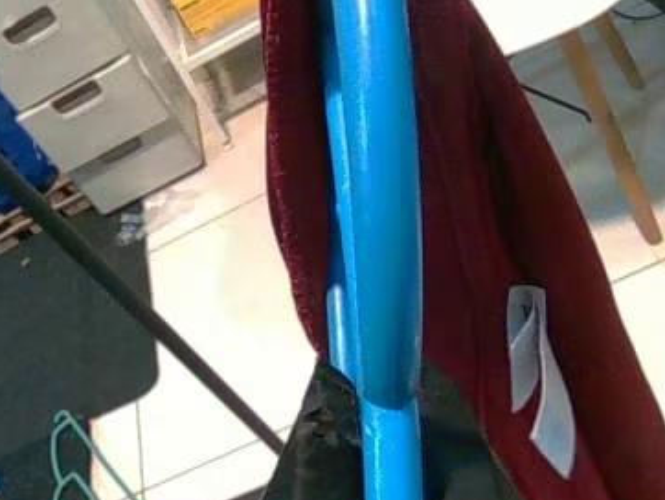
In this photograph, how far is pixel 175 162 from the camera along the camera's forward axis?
5.415ft

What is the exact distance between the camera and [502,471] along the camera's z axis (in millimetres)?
77

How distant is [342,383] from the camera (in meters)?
0.09

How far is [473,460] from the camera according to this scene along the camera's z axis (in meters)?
0.08

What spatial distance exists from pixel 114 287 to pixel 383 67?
2.080 feet

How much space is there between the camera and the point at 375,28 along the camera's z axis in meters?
0.07

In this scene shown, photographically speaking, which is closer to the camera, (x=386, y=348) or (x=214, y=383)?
(x=386, y=348)

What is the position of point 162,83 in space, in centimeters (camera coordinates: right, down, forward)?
(-37.1, -35.9, 163.8)

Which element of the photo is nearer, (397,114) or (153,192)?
(397,114)

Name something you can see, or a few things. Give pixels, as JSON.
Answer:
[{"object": "white label", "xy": [535, 366]}]

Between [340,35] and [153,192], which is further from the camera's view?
[153,192]

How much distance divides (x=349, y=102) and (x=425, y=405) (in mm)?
34

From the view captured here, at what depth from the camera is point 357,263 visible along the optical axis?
0.07 metres

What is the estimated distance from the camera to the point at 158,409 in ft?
3.94

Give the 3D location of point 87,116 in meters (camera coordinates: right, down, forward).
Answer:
(-0.509, -0.274, 1.546)

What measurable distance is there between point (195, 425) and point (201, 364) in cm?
43.5

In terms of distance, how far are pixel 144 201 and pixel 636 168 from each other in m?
1.00

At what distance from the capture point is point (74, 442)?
1.21 m
